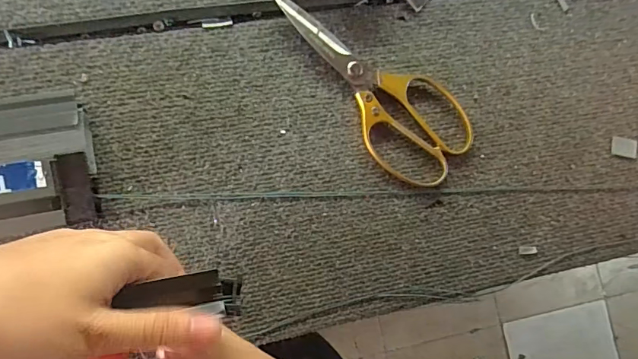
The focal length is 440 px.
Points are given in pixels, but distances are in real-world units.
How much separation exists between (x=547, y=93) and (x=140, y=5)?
0.35 metres

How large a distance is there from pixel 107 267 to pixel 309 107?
21.5cm

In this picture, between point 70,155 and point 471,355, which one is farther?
point 471,355

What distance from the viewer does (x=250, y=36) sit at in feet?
1.19

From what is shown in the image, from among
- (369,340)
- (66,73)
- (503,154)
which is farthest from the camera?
(369,340)

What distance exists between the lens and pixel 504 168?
1.307 feet

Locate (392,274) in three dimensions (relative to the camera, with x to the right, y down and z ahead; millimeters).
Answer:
(59, 79, 363)

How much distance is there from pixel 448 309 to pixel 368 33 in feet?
4.09

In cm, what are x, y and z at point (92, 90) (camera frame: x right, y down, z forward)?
(-17.2, -6.7, 32.8)

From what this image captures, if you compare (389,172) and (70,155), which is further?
(389,172)

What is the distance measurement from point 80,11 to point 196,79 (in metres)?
0.10

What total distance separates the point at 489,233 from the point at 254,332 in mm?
215

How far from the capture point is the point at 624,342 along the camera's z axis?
156.6cm

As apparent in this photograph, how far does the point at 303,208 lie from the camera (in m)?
0.35

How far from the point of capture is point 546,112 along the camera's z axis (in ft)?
1.35

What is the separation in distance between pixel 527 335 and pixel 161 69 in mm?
1547

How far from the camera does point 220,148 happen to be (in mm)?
345

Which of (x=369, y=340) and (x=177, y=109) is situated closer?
(x=177, y=109)

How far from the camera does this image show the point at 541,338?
4.996 feet

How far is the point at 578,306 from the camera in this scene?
61.34 inches

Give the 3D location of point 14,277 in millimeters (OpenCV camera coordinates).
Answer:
(-124, 40, 169)

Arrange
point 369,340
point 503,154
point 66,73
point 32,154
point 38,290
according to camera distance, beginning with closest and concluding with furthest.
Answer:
point 38,290 < point 32,154 < point 66,73 < point 503,154 < point 369,340

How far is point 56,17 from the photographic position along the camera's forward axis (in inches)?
12.86
